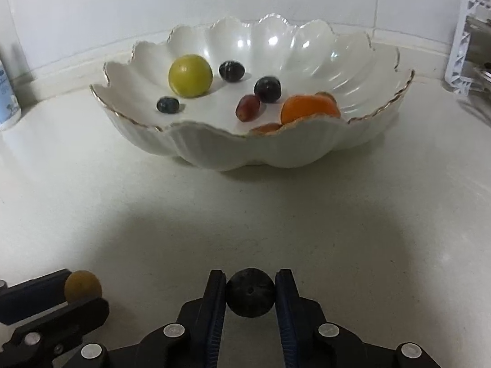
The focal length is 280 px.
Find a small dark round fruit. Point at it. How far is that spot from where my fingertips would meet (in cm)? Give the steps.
Where the fingertips would meet: at (252, 279), depth ~ 12.9 cm
Small dark round fruit: at (250, 292), depth ~ 11.4 cm
Forward = object depth - fingertip depth = 11.4 - 12.9 = -1.5 cm
Right of the fingertips ~ -0.1 cm
Down from the fingertips ~ 0.2 cm
Total distance = sqrt(forward**2 + right**2 + down**2) = sqrt((-1.5)**2 + (-0.1)**2 + 0.2**2) = 1.5 cm
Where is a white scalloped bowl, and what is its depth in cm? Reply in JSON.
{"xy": [291, 150], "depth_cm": 15.3}
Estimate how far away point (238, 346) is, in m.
0.126
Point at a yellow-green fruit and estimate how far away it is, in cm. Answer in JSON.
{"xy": [190, 76], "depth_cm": 25.9}
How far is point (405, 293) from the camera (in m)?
0.137
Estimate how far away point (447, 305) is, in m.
0.127
